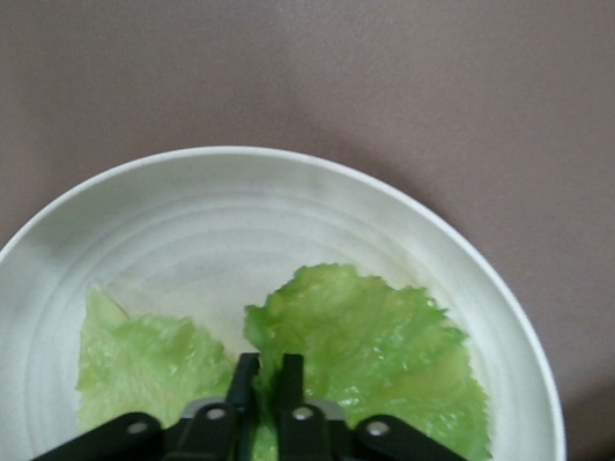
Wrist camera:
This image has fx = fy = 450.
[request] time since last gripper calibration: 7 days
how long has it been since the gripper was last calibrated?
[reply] It's been 7 days since the last gripper calibration.
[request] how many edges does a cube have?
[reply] 12 edges
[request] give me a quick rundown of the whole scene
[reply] A round, pale dish with faint concentric ridges sits on a plain brownish-grey surface. Two pieces of leafy green lie in it, the left one paler than the right. Black gripper fingers with metal screws reach in from the bottom edge.
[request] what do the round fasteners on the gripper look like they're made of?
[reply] Shiny metal
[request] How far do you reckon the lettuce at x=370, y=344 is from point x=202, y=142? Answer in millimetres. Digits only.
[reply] 98
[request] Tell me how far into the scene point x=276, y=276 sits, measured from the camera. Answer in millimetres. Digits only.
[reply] 167
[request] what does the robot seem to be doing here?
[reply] It seems to be picking up or placing a leafy green with its gripper.
